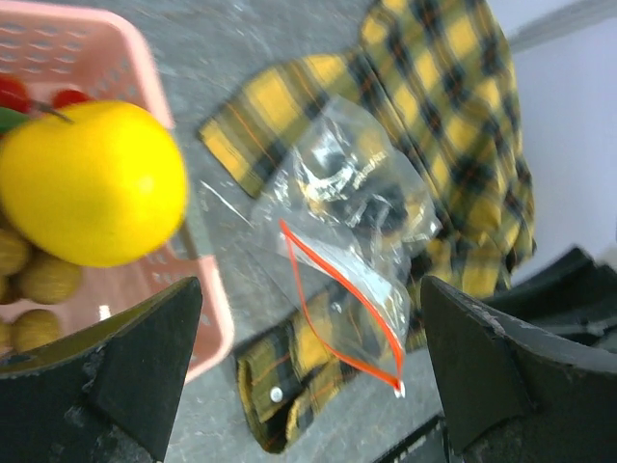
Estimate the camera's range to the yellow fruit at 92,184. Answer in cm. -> Depth: 15.2 cm.
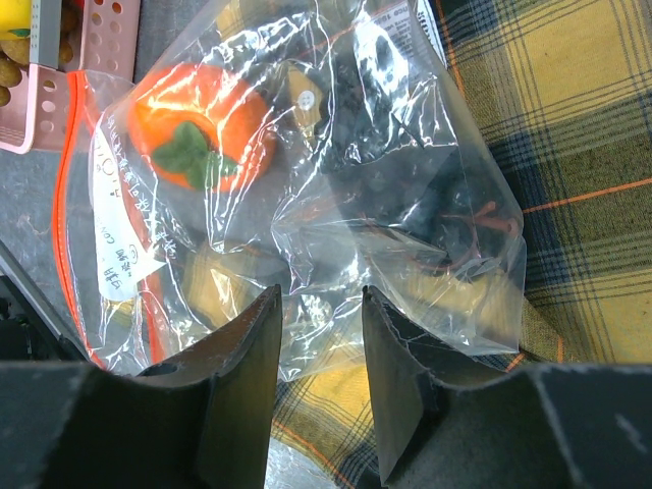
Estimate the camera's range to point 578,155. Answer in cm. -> Depth: 18.3 cm.
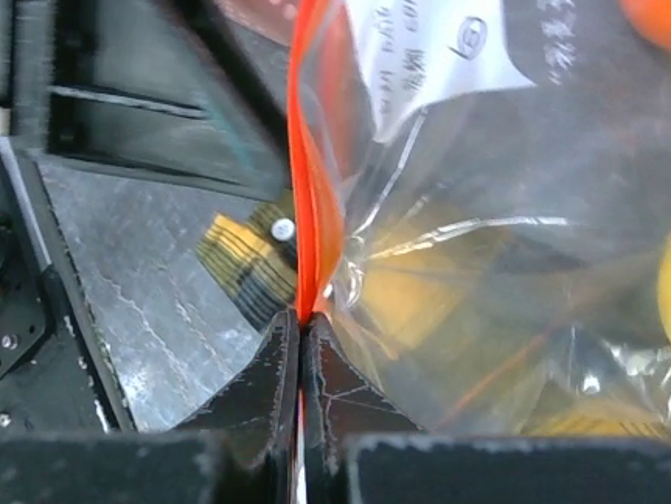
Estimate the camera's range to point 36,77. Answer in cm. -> Depth: 17.8 cm.
